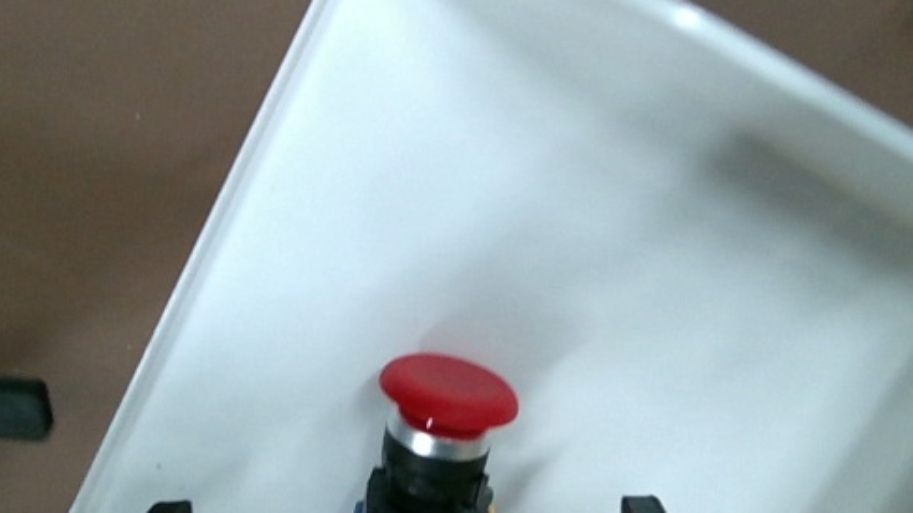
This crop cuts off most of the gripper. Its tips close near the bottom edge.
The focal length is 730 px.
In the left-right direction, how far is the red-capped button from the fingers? Right 0.9 cm
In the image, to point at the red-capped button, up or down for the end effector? Up
